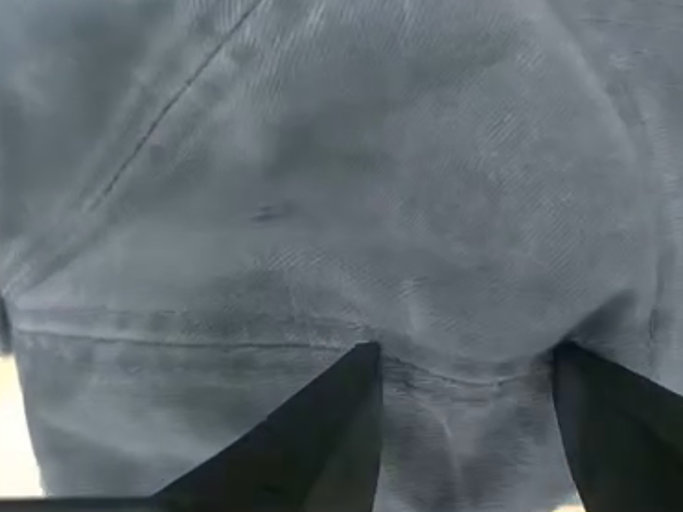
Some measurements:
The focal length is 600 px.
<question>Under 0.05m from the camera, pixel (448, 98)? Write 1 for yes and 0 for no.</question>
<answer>0</answer>
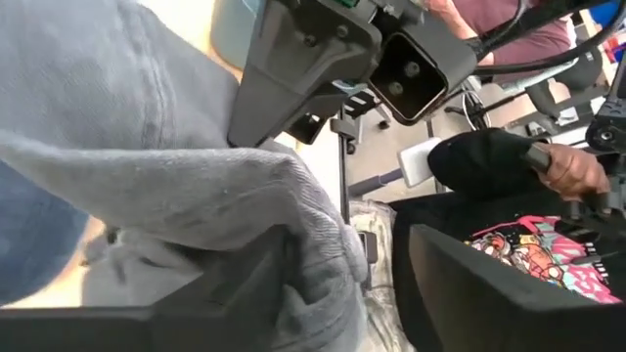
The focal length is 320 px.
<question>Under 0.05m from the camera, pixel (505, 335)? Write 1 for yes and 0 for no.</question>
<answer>0</answer>
